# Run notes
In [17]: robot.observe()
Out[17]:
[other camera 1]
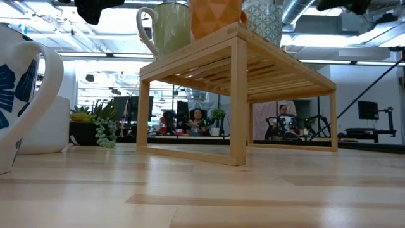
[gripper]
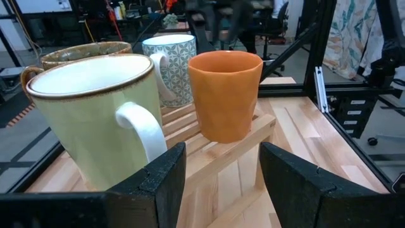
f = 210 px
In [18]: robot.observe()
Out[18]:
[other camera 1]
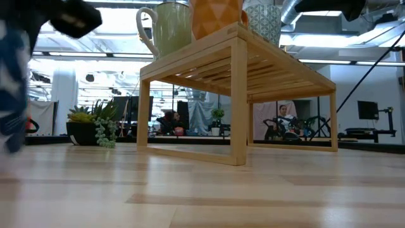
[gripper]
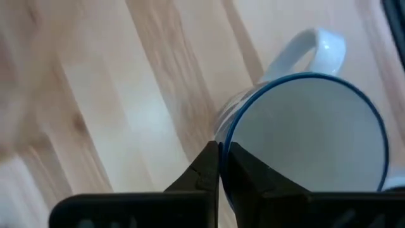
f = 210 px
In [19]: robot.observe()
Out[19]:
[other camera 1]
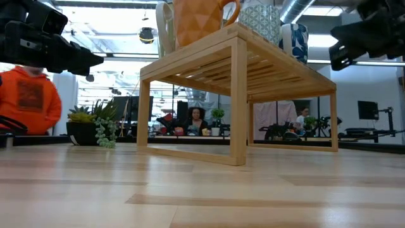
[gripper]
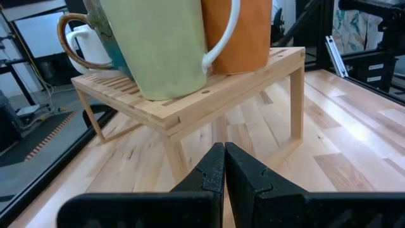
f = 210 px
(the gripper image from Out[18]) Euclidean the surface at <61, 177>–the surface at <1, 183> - 0.06 m
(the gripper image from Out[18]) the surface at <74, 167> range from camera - 0.21 m
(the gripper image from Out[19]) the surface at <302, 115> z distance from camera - 0.36 m
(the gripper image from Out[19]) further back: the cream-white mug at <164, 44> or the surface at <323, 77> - the surface at <323, 77>
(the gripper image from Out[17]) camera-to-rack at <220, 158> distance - 0.25 m
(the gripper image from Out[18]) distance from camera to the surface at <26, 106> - 0.21 m
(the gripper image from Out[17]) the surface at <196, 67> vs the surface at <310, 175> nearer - the surface at <310, 175>
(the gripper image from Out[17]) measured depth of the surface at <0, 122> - 2.50 m
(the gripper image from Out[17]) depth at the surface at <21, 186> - 0.42 m
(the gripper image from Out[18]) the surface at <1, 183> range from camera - 0.21 m
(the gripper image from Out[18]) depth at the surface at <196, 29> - 0.21 m
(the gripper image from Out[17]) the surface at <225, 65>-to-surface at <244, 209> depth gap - 0.10 m
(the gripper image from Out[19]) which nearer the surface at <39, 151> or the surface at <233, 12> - the surface at <233, 12>
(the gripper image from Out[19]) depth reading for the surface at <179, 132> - 0.17 m
